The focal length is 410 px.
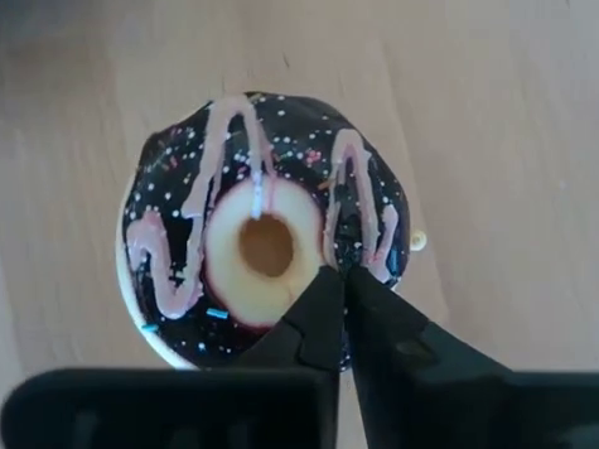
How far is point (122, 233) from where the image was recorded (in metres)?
0.11

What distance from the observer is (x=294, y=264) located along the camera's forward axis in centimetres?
11.0

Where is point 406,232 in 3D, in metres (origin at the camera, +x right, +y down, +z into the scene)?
(0.031, 0.002, 0.117)

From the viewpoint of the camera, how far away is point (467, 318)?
0.443 feet

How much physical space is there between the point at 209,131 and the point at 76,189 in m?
0.06

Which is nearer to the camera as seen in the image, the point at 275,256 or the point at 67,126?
the point at 275,256

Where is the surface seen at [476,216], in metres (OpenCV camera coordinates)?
(0.060, -0.003, 0.138)

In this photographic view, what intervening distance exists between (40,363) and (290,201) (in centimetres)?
9.7

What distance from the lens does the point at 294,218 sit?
0.11m

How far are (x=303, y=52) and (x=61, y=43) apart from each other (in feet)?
0.27

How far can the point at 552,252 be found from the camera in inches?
5.42

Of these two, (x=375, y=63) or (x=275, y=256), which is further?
(x=375, y=63)

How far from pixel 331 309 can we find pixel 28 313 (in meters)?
0.11

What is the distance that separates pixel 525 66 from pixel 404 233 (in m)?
0.08

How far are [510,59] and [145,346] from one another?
158 millimetres

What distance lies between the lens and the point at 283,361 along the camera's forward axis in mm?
61

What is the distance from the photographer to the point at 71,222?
13.5 cm

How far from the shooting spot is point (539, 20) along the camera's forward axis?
144 mm

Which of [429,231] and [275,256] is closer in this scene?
[275,256]

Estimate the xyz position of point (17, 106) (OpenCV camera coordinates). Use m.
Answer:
(-0.094, -0.039, 0.138)

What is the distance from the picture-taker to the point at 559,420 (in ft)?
0.12
